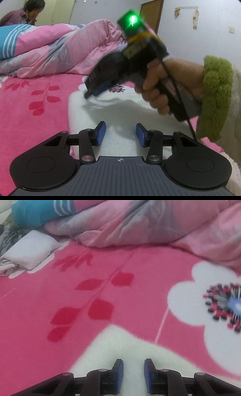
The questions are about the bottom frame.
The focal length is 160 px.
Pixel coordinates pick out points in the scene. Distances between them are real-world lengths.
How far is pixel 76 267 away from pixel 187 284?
256mm

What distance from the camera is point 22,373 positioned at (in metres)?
0.191

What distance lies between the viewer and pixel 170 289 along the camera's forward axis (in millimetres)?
283

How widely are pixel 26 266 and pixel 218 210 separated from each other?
1.744ft

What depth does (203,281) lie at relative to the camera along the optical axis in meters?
0.288

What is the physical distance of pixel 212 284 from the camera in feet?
0.918

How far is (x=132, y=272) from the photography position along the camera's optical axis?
1.108 feet

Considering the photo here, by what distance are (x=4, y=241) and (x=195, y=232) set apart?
72.0 centimetres

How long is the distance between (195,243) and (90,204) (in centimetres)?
31.3

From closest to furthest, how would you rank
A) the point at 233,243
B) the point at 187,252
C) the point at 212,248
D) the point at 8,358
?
the point at 8,358, the point at 233,243, the point at 212,248, the point at 187,252

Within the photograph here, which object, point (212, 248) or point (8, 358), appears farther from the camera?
point (212, 248)

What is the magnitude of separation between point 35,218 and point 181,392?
2.212 ft

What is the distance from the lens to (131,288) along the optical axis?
0.299 m

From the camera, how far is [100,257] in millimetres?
404

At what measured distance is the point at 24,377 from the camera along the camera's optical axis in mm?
187

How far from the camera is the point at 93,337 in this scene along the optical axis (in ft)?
0.743

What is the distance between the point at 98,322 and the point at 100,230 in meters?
0.288

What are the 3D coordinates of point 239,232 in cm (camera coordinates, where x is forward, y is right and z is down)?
(24.9, 23.0, -14.3)

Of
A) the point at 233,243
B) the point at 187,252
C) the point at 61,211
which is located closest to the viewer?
the point at 233,243

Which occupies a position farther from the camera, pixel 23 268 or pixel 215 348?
pixel 23 268

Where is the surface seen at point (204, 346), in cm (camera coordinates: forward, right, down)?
(18.8, 10.9, 6.0)

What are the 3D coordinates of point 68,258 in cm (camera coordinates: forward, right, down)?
(43.8, -14.3, -11.1)

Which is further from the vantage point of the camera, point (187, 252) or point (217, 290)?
point (187, 252)
